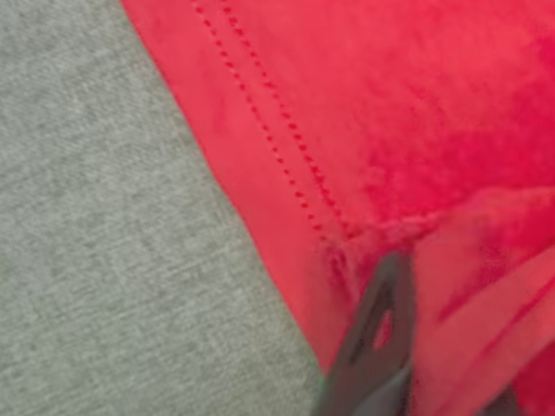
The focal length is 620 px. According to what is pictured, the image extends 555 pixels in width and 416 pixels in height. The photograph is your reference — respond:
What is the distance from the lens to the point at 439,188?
11.3 centimetres

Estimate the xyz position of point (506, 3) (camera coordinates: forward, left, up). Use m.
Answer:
(0.113, -0.044, 0.040)

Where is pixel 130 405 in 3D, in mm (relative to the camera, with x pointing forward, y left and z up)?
(120, 27, -37)

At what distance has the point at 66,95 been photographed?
0.125 m

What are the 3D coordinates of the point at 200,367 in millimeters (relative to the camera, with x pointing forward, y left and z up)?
(118, 14, -30)

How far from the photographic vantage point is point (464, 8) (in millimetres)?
114

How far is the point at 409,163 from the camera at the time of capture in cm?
11.4

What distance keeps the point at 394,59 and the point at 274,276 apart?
47 millimetres

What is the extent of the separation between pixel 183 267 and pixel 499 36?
0.244 feet

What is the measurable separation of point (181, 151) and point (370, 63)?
0.039 m

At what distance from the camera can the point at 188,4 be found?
0.123 metres

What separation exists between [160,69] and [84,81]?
0.015 metres

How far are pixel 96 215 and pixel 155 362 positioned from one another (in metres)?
0.030

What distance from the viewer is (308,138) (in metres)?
0.117

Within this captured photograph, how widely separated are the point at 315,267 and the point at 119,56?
0.055 metres

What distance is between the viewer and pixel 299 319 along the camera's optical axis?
11.5 cm

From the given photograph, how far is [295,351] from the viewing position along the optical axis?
0.116 metres

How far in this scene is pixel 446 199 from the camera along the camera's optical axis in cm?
11.3
